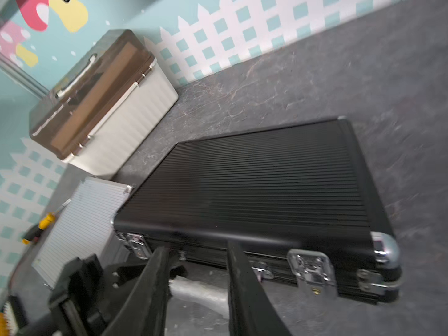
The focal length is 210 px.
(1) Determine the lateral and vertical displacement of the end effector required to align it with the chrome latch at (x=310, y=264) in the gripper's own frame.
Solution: right: 9.0 cm and down: 6.2 cm
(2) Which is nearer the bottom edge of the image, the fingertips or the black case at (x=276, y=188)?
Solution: the fingertips
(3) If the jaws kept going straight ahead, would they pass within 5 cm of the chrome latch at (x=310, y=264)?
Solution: nope
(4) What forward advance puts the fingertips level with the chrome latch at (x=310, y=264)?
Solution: 4.4 cm
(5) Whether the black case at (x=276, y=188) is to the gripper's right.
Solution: yep
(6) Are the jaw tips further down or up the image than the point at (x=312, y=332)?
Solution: up
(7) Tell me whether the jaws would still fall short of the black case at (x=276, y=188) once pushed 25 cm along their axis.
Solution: nope
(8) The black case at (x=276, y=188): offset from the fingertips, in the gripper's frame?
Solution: right: 8.9 cm, down: 5.5 cm and forward: 12.4 cm
